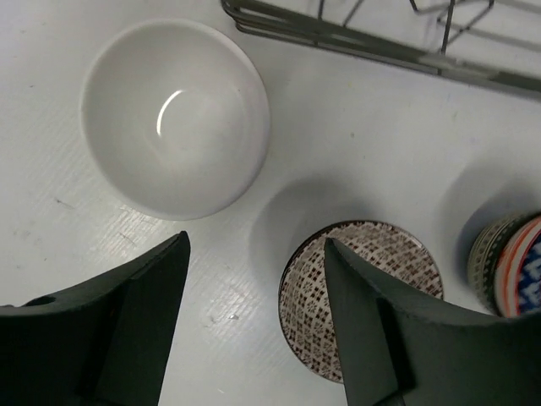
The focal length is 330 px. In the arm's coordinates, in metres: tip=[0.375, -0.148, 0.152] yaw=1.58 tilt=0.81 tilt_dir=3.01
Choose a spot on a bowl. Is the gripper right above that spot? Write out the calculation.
Bowl: at (175, 114)
Where the gripper would land: (239, 212)
Offset right in the image ≈ -0.051 m
Offset up in the image ≈ 0.078 m
Image right, in the arm's axes = (cos(yaw), sin(yaw)) = (cos(1.58), sin(1.58)) = (-0.009, 1.000)
Image up, in the arm's axes = (-sin(yaw), cos(yaw)) = (-1.000, -0.009)
Move = offset right · image right + offset up · image up = -0.051 · (-0.009, 1.000) + 0.078 · (-1.000, -0.009) = (-0.078, -0.052) m
Goal = tip + move = (0.375, -0.148) + (-0.078, -0.052) = (0.297, -0.200) m
Length of the move = √((-0.078)² + (-0.052)²) = 0.094 m
Lined up (within 0.02 m)? 0.094 ≥ 0.02, so no
